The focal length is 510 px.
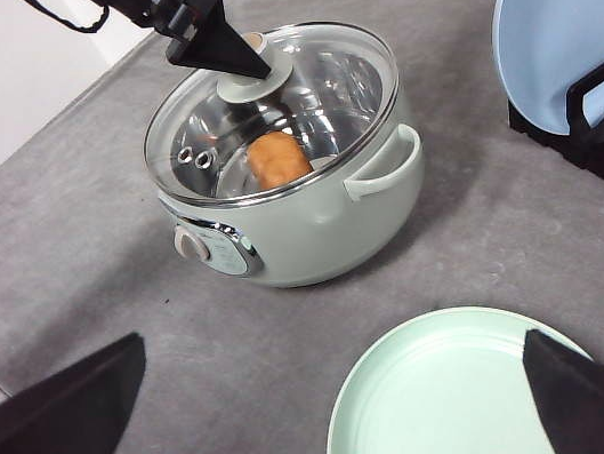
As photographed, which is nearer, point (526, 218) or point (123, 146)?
point (526, 218)

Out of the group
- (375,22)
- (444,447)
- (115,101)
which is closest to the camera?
(444,447)

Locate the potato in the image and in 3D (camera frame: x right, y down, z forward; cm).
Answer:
(280, 158), at (-2.0, -6.3, 47.4)

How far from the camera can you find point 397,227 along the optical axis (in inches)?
18.09

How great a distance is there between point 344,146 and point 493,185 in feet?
0.540

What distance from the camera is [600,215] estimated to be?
0.435 metres

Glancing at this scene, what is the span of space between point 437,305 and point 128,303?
12.86 inches

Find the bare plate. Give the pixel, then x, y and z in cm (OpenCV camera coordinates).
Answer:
(461, 420), at (11.5, 13.9, 36.7)

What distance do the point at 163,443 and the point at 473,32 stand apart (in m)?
0.592

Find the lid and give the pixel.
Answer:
(290,88)

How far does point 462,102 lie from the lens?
0.584 meters

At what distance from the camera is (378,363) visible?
402mm

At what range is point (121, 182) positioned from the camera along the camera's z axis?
713mm

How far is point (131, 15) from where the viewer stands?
0.387m

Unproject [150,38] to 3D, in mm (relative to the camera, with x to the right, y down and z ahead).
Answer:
(-281, -350, 981)

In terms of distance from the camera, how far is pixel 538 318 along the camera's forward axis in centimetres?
39.9

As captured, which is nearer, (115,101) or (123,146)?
(123,146)

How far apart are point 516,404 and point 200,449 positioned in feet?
0.823

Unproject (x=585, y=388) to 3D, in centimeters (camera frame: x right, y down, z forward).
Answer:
(4.8, 2.7, 8.5)

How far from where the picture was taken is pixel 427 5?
74.0cm
